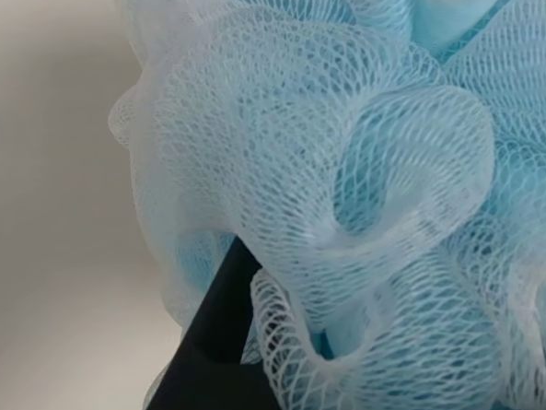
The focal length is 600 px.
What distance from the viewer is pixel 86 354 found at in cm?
31.2

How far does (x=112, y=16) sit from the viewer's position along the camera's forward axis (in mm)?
343

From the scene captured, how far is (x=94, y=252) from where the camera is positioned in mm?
320

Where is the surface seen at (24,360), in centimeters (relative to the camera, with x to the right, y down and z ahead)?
(-12.3, 7.8, 31.3)

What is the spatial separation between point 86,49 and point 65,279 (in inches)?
4.98

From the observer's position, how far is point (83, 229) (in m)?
0.322

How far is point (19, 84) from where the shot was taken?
336mm

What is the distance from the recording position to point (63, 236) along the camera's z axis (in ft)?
1.055

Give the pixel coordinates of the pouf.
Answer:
(417, 139)

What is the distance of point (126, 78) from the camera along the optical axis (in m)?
0.336

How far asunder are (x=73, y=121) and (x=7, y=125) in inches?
1.34

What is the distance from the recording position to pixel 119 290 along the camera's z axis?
0.317 meters

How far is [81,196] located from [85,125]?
0.039 meters

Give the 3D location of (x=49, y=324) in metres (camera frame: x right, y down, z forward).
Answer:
(-0.112, 0.060, 0.315)
